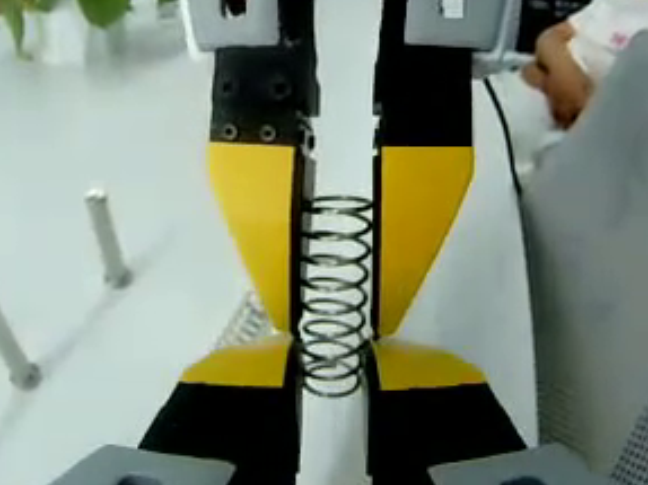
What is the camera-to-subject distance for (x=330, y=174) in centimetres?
36.9

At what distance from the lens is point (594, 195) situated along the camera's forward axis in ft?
0.871

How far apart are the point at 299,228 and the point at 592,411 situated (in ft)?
0.592

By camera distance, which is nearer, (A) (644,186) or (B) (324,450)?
(B) (324,450)

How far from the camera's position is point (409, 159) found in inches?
4.07

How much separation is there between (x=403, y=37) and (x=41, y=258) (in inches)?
10.61

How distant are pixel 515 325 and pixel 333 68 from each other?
1.444 ft

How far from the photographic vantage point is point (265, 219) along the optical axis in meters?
0.111

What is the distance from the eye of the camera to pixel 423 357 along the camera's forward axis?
106 millimetres

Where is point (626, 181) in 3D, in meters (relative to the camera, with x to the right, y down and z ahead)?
(0.181, -0.027, 0.244)

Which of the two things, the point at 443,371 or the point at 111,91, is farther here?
the point at 111,91

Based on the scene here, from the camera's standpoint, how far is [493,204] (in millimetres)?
340

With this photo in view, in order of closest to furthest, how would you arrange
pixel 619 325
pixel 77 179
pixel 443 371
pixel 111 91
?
pixel 443 371 < pixel 619 325 < pixel 77 179 < pixel 111 91

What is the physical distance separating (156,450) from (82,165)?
0.355 meters

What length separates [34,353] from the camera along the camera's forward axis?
0.212m

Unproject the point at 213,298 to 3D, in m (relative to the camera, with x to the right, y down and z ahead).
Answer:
(-0.060, 0.032, 0.258)

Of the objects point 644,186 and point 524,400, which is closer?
point 524,400

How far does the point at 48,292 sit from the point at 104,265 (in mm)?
42

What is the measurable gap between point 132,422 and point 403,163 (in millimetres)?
168

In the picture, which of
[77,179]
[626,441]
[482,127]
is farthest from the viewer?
[482,127]

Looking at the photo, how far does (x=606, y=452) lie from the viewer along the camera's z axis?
0.177 metres

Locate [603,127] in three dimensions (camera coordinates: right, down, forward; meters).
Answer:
(0.188, -0.067, 0.274)

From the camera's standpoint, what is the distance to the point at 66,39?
553 mm
